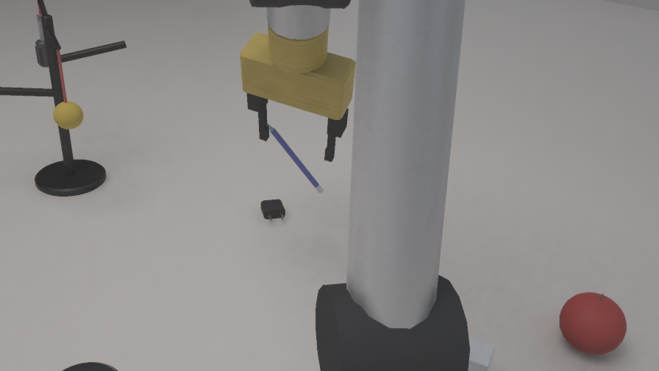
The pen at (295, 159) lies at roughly 84.4 cm from the camera.
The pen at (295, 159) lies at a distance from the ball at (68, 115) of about 32.6 cm.
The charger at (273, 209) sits 97.4 cm from the camera.
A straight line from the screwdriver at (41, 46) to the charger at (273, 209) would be 47.9 cm long.
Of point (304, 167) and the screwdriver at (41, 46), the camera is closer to point (304, 167).
